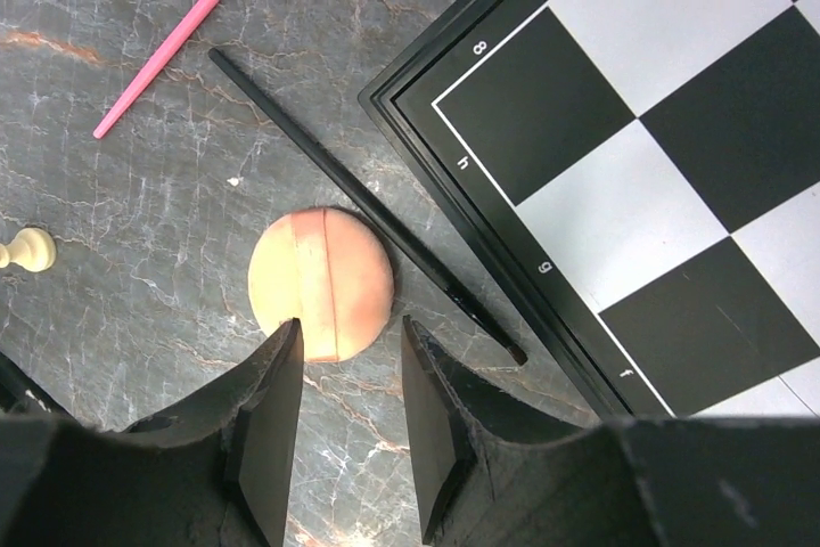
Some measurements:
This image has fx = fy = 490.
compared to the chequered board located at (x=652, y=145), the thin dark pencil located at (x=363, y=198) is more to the left in this shot.
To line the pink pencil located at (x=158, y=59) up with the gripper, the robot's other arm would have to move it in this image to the right.
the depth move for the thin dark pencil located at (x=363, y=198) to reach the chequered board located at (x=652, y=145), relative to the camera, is closer
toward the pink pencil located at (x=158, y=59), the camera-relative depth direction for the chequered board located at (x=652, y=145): farther
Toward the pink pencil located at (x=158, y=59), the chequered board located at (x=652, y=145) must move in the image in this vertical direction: up.
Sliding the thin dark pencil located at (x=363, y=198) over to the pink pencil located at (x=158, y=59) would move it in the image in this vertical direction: up.
